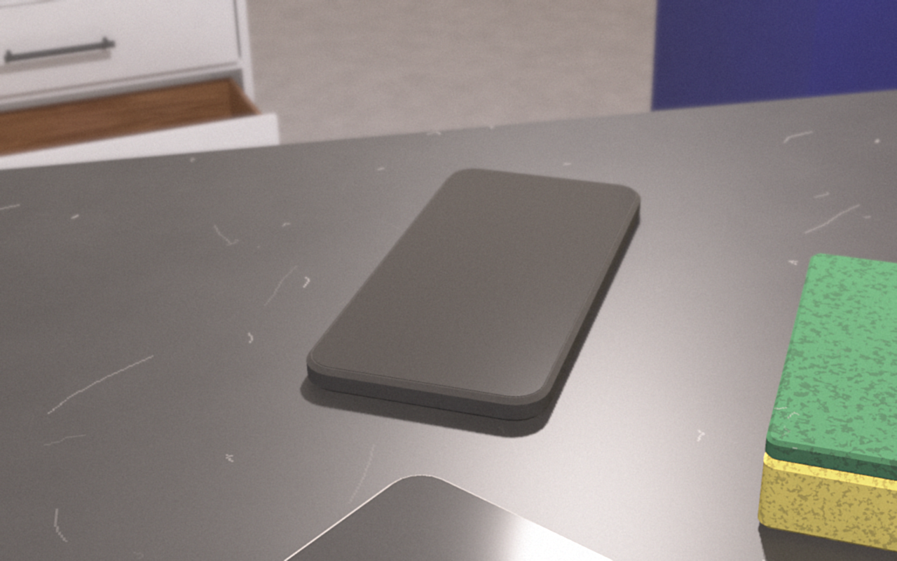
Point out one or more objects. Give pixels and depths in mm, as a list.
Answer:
- phone (481, 296): 447 mm

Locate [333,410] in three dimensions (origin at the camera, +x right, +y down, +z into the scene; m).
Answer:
(-0.034, 0.038, 0.404)

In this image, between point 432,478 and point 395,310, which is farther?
point 395,310

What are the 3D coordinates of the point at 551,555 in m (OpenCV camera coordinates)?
(0.025, 0.066, 0.332)

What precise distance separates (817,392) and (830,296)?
0.175ft

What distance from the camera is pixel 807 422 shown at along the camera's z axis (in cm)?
34.5

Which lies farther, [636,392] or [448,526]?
[636,392]

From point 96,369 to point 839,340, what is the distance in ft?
0.73

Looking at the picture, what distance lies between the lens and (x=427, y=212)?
1.654 feet

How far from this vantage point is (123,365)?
16.88 inches

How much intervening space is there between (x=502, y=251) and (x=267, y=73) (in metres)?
2.70

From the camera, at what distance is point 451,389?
399 millimetres

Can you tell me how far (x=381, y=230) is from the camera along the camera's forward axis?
0.51 metres

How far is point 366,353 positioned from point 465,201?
0.11 m

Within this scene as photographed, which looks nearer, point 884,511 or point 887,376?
point 884,511

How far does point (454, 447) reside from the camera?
387 mm

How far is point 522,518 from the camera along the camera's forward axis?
34.5cm

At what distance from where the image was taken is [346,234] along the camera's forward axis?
508 millimetres
